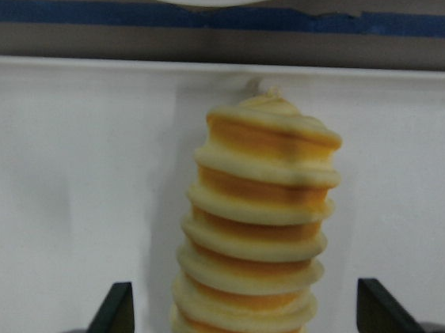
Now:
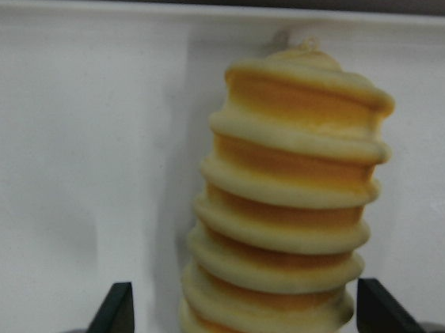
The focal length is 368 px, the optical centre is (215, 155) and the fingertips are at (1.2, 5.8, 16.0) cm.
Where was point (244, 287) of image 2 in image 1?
[224, 290]
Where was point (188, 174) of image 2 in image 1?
[176, 197]
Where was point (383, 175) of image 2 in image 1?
[338, 195]
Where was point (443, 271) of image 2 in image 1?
[395, 274]
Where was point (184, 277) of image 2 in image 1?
[173, 285]
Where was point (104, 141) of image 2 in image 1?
[105, 170]
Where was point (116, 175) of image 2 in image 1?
[115, 199]
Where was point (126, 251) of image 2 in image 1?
[123, 263]
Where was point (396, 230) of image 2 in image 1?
[352, 240]
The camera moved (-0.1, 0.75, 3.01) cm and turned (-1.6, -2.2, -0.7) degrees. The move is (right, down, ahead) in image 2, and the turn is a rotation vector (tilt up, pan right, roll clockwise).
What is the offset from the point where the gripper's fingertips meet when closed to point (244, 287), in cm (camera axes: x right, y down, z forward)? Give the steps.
Same point in image 1: (224, 290)
Lens distortion: small
Corrected for the turn = (224, 290) rotated by (1.6, 2.2, 0.7) degrees = (236, 279)
Parallax in x = 236 - 244 = -8 px, too small to triangulate
Estimated depth: about 11.8 cm
Right of the camera = (x - centre x) * depth / focal length = (244 - 215) * 11.8 / 368 = 0.9 cm
Down from the camera = (y - centre y) * depth / focal length = (287 - 155) * 11.8 / 368 = 4.2 cm
Offset = (right, down, depth) - fingertips = (0.9, 4.2, 11.8) - (1.2, 5.8, 16.0) = (-0.3, -1.6, -4.2) cm
If I closed now, would that point be between the fingertips? no
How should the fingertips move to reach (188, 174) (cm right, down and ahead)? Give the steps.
Same point in image 1: (176, 197)
Lens distortion: small
Corrected for the turn = (176, 197) rotated by (1.6, 2.2, 0.7) degrees = (190, 186)
Parallax in y = 186 - 174 = 12 px
Pixels from centre = 186 - 155 = 31 px
Depth = (focal length * move down - pixels from centre * move ahead) / parallax = (368 * 0.75 - 31 * 3.01) / 12 = (276 - 93.31) / 12 = 182.69 / 12 = 15.2 cm
Right of the camera = (x - centre x) * depth / focal length = (188 - 215) * 15.2 / 368 = -1.1 cm
Down from the camera = (y - centre y) * depth / focal length = (174 - 155) * 15.2 / 368 = 0.8 cm
Offset = (right, down, depth) - fingertips = (-1.1, 0.8, 15.2) - (1.2, 5.8, 16.0) = (-2.3, -5.0, -0.8) cm
If I closed now, would that point be between the fingertips? no
